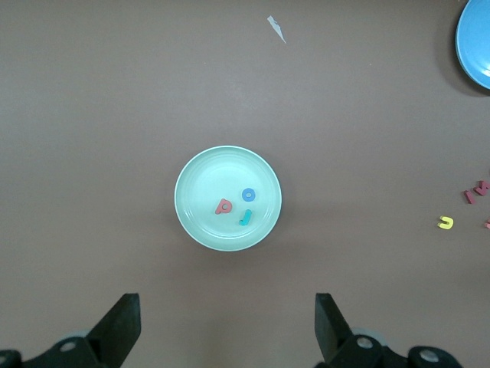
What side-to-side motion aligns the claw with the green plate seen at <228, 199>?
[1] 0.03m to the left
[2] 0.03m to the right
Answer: 1
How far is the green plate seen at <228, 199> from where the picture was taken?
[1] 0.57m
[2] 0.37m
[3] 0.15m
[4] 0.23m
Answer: 1
